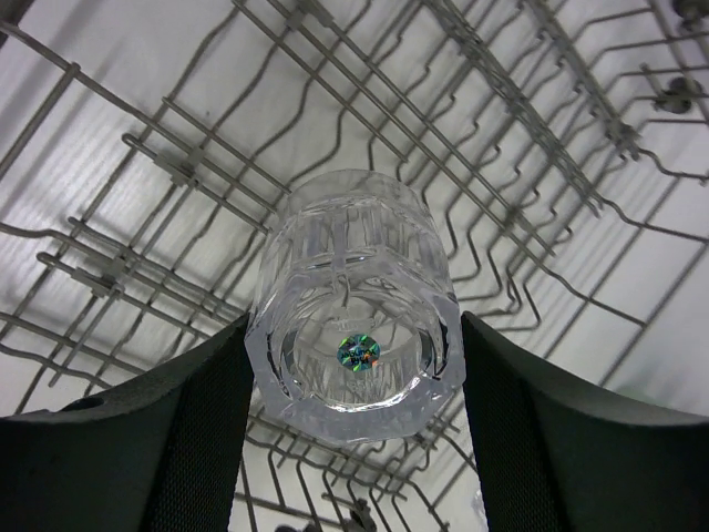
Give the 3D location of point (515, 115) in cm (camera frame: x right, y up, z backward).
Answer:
(12.3, 12.1, -34.4)

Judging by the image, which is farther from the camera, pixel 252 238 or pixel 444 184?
pixel 444 184

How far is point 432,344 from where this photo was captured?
5.18 inches

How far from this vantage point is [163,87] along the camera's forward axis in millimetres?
250

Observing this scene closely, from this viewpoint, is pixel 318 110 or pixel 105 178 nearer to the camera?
pixel 105 178

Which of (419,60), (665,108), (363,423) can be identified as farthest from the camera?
(665,108)

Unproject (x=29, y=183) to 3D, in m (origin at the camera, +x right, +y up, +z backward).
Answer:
(-0.185, 0.047, -0.240)

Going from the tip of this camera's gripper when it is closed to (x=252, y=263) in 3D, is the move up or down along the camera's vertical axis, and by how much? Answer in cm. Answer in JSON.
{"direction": "up", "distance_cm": 2.1}

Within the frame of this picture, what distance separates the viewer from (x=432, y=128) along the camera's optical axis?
31.6 centimetres

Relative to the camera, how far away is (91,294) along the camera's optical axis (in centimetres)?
26.6

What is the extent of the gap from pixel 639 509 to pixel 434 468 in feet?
1.37

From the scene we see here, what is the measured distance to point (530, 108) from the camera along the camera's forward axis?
34.5cm

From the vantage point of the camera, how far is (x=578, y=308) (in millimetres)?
443

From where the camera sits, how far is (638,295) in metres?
0.47

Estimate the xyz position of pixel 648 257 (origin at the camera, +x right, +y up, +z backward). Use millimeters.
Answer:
(308, 10, -461)

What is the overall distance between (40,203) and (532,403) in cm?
27.6

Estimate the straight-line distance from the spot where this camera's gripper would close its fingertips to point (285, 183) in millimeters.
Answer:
169

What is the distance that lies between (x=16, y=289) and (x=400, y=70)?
0.910ft

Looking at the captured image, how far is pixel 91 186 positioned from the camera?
25.0cm

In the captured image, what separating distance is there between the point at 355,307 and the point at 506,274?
293mm

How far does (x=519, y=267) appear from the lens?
0.39 meters

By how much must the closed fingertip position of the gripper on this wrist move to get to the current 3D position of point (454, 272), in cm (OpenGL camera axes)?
(8.1, 1.5, -21.9)

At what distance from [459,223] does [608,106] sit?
0.557ft

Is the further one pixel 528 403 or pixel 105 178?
pixel 105 178

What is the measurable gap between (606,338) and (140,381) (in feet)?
1.65

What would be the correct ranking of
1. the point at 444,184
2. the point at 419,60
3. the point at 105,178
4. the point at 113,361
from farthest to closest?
the point at 444,184 → the point at 419,60 → the point at 113,361 → the point at 105,178

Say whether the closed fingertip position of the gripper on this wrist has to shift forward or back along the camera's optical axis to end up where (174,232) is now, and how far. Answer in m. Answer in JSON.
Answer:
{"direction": "forward", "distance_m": 0.125}
